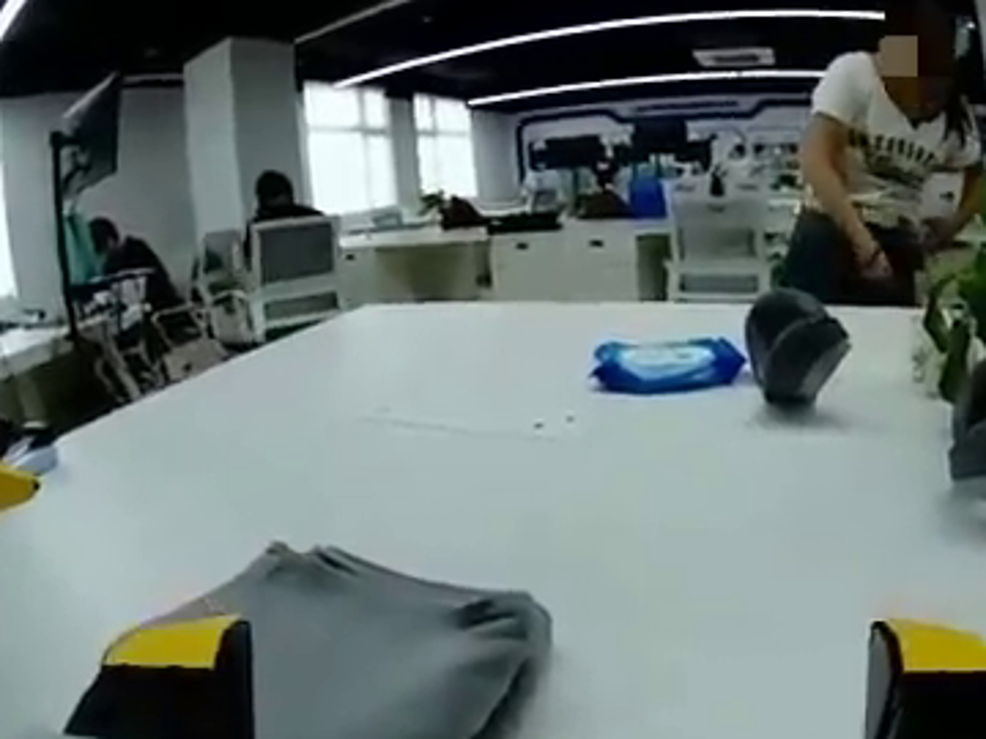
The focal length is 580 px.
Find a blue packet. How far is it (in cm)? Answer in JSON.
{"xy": [691, 362], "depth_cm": 67.0}
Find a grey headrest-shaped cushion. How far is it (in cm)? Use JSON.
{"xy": [795, 340], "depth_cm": 52.5}
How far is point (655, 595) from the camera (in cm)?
32.8
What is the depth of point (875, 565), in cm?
31.8
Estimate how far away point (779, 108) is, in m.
5.164
